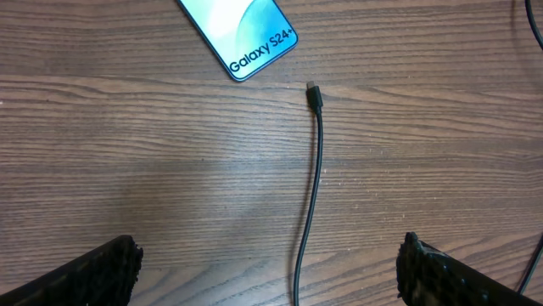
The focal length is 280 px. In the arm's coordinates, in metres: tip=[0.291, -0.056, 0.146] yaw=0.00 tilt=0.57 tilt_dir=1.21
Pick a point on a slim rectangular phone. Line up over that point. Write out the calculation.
Slim rectangular phone: pixel (246, 29)
Going straight down, the gripper lands at: (232, 202)
Error right in the picture ≈ 0.008 m
Error up in the picture ≈ 0.156 m
Picture right, in the arm's axes = (cos(yaw), sin(yaw)) = (cos(0.00), sin(0.00)) = (1.000, 0.000)
Picture up, in the arm's axes = (-sin(yaw), cos(yaw)) = (0.000, 1.000)
Move = error right × picture right + error up × picture up = 0.008 × (1.000, 0.000) + 0.156 × (0.000, 1.000) = (0.008, 0.156) m
Goal = tip + move = (0.291, -0.056) + (0.008, 0.156) = (0.299, 0.100) m
Distance to move = √(0.008² + 0.156²) = 0.156 m
Lined up before the move (within 0.02 m)? 0.156 ≥ 0.02, so no
